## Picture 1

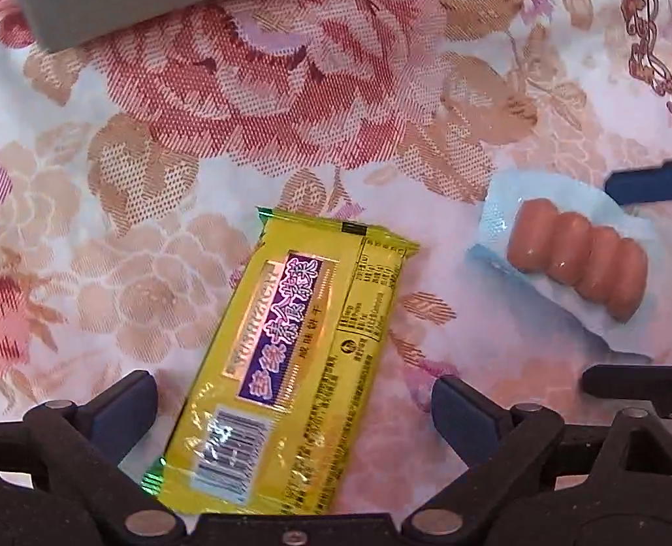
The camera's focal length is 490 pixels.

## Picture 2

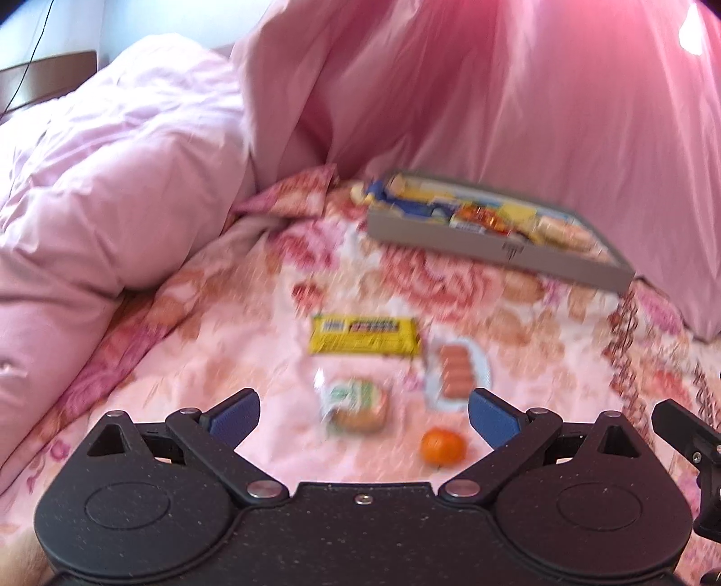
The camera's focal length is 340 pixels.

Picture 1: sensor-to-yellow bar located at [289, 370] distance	14.5 cm
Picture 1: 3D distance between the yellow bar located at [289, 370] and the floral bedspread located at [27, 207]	11.1 cm
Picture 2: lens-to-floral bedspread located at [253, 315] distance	36.2 cm
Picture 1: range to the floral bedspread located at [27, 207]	15.0 cm
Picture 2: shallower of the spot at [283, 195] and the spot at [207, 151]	the spot at [207, 151]
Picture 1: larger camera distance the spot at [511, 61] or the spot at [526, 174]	the spot at [511, 61]
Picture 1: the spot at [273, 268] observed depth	15.8 cm
